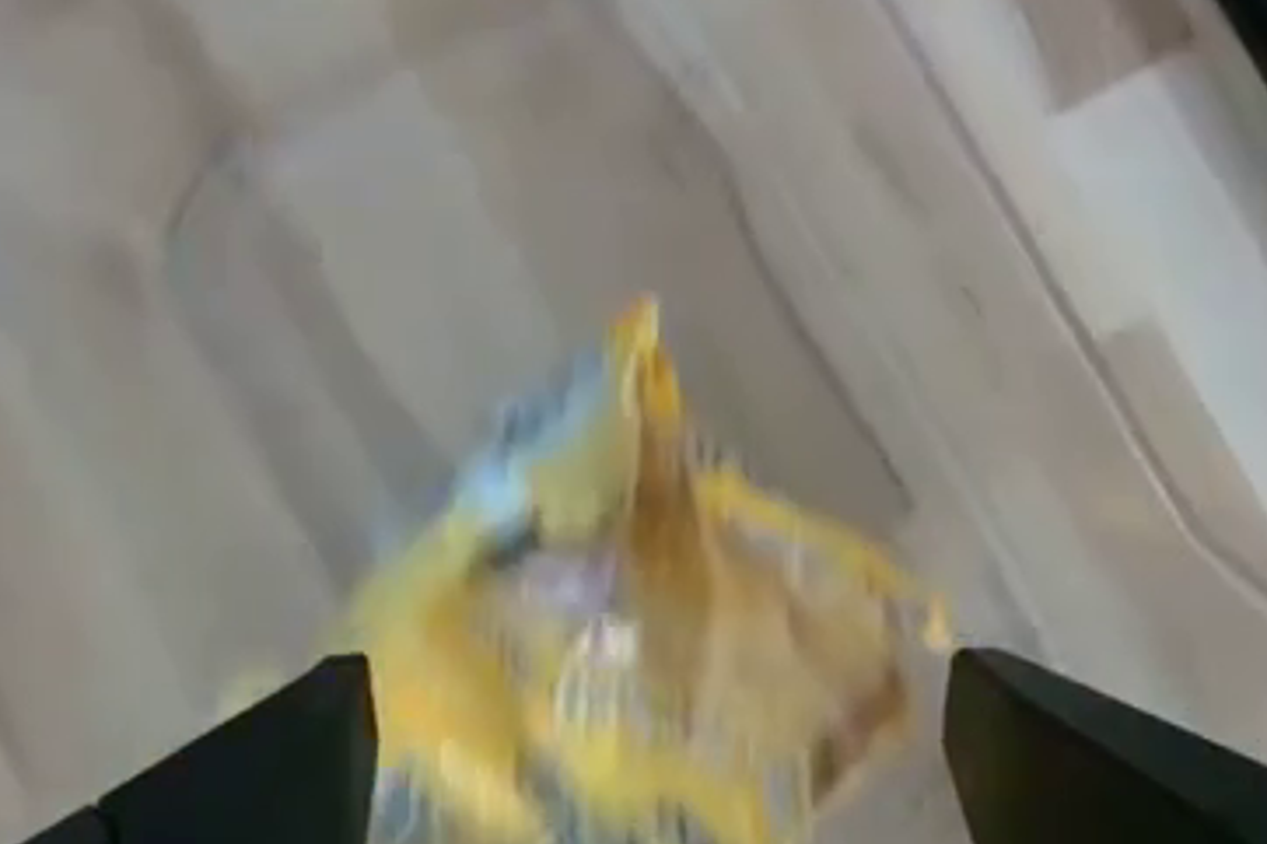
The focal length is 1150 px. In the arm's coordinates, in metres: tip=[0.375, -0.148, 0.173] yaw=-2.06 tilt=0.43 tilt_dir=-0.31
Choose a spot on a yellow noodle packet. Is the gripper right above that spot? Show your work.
Yellow noodle packet: at (631, 632)
Going straight down, the gripper lands at: (686, 654)
Gap right in the picture ≈ -0.010 m
Gap up in the picture ≈ 0.005 m
Picture right, in the arm's axes = (cos(yaw), sin(yaw)) = (cos(-2.06), sin(-2.06)) = (-0.470, -0.883)
Picture up, in the arm's axes = (-sin(yaw), cos(yaw)) = (0.883, -0.470)
Move = gap right · picture right + gap up · picture up = -0.010 · (-0.470, -0.883) + 0.005 · (0.883, -0.470) = (0.009, 0.006) m
Goal = tip + move = (0.375, -0.148) + (0.009, 0.006) = (0.384, -0.142) m
Length of the move = √(0.009² + 0.006²) = 0.011 m
Lined up (within 0.02 m)? 0.011 < 0.02, so yes
